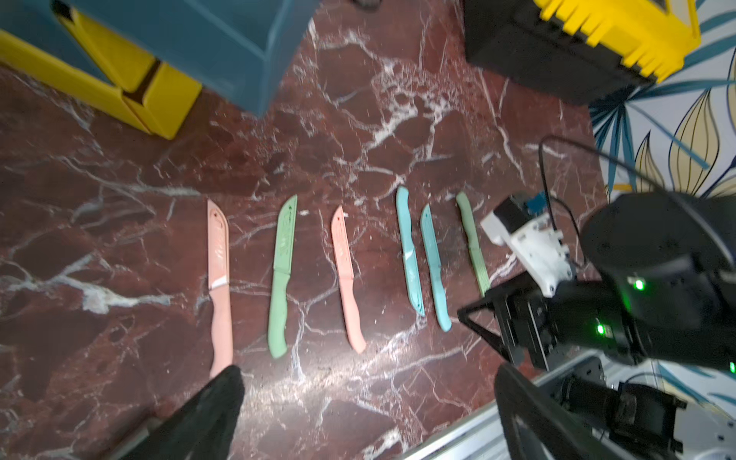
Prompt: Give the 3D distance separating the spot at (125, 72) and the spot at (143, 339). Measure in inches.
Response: about 8.5 in

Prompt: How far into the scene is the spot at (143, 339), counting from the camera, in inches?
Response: about 9.6 in

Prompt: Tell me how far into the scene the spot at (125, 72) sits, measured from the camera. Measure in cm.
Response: about 18.4 cm

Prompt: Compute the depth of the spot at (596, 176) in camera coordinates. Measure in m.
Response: about 0.586 m

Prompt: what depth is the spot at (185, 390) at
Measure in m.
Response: about 0.251 m

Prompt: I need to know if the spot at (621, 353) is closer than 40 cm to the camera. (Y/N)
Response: Y

